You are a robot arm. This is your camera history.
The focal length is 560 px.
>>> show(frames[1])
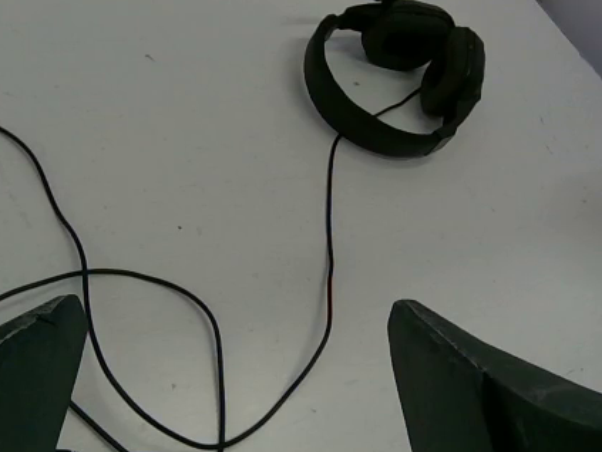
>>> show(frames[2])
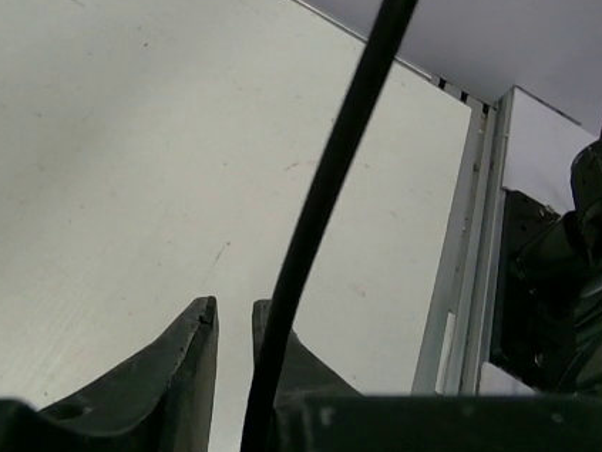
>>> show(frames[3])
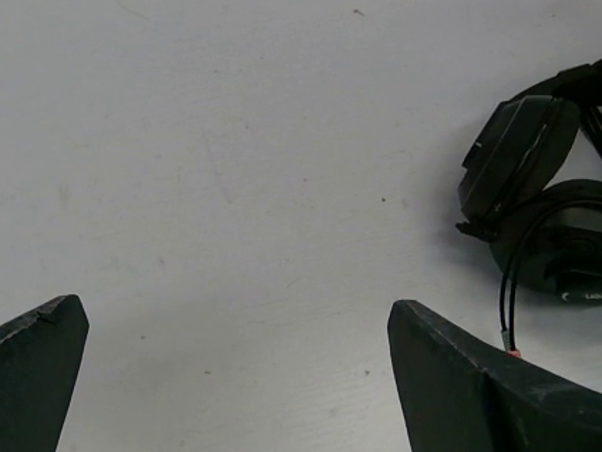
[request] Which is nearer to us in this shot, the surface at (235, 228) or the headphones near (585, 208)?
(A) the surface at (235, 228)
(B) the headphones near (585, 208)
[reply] (B) the headphones near (585, 208)
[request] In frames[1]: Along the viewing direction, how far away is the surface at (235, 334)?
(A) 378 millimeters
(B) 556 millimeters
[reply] (A) 378 millimeters
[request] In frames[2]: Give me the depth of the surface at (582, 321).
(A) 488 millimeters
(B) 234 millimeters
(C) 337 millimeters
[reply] (A) 488 millimeters
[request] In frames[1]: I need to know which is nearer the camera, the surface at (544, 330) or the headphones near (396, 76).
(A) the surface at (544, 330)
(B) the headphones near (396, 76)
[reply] (A) the surface at (544, 330)
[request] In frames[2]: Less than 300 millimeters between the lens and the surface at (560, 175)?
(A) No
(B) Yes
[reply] (A) No
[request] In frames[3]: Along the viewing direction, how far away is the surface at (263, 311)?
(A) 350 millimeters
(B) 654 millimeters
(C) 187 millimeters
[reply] (A) 350 millimeters
